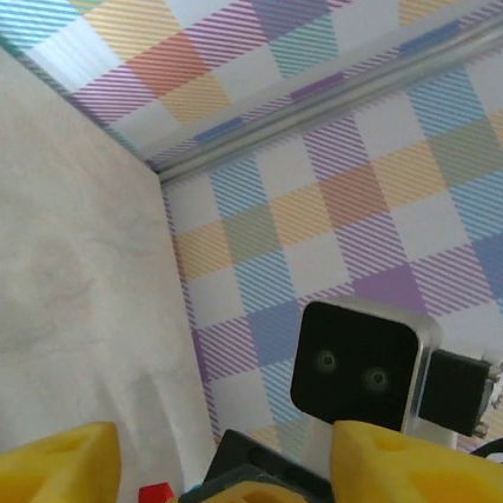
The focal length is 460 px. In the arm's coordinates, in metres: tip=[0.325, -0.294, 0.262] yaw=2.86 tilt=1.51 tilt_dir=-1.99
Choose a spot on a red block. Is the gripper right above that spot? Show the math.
Red block: at (152, 495)
Spot straight below the gripper: left of the image
Offset right in the image ≈ 0.298 m
Offset up in the image ≈ 0.191 m
Image right, in the arm's axes = (cos(yaw), sin(yaw)) = (cos(2.86), sin(2.86)) = (-0.961, 0.278)
Image up, in the arm's axes = (-sin(yaw), cos(yaw)) = (-0.278, -0.961)
Move = offset right × image right + offset up × image up = 0.298 × (-0.961, 0.278) + 0.191 × (-0.278, -0.961) = (-0.339, -0.101) m
New position = tip + move = (0.325, -0.294) + (-0.339, -0.101) = (-0.014, -0.395) m
Length of the move = √((-0.339)² + (-0.101)²) = 0.354 m
Lined up (within 0.02 m)? 0.354 ≥ 0.02, so no
